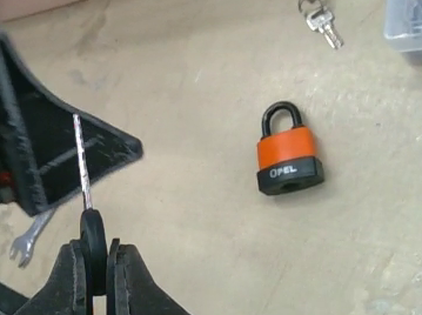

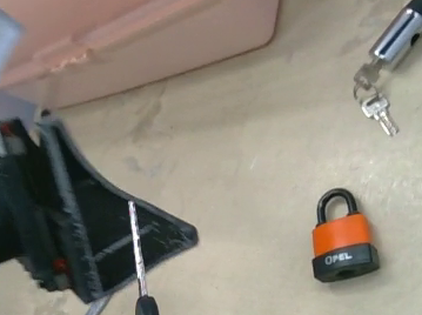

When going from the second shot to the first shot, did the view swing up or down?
down

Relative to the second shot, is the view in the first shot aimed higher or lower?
lower

